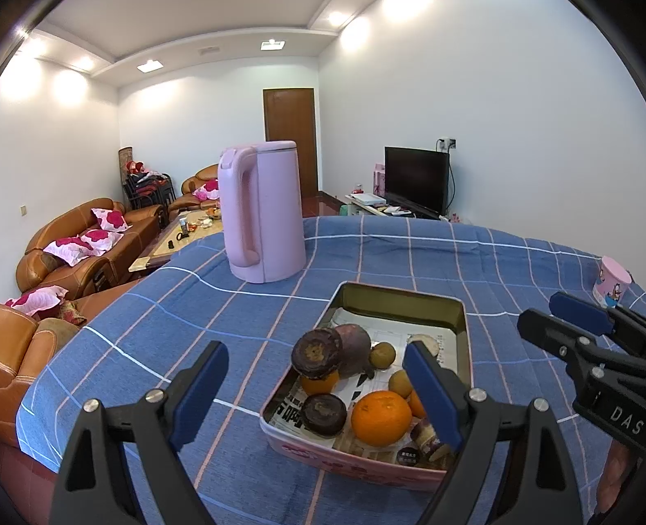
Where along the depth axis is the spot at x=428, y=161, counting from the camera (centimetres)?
156.3

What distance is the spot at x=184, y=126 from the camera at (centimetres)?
317.5

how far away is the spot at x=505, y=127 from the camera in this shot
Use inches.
39.4

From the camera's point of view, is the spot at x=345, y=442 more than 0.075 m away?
Yes

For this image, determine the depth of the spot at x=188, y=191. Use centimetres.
324.9

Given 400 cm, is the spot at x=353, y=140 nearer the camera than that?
Yes

